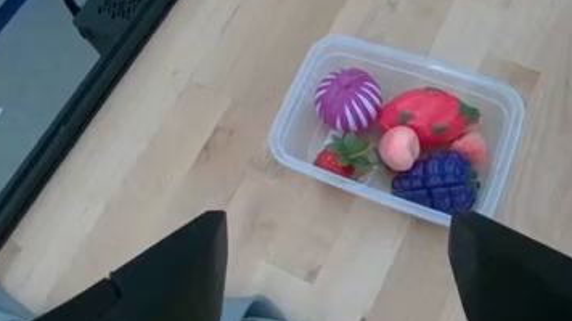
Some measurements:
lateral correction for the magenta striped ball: 3.2cm to the right
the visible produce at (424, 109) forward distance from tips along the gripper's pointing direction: 28.6cm
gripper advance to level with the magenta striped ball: 30.6cm
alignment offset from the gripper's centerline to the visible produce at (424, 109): 8.8cm to the right and 5.3cm down
